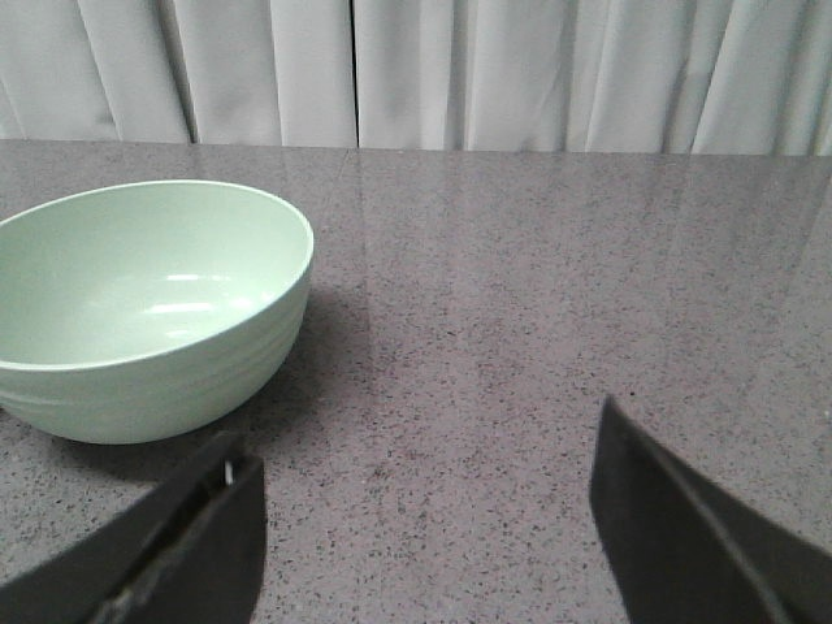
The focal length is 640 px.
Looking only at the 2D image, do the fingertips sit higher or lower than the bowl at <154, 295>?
Lower.
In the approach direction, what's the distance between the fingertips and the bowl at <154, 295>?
32.0 cm.
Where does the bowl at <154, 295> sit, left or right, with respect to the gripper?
Left.
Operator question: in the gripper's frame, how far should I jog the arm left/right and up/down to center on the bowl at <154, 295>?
18.5 cm to the left, 8.5 cm down.
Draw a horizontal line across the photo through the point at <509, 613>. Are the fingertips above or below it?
Above.
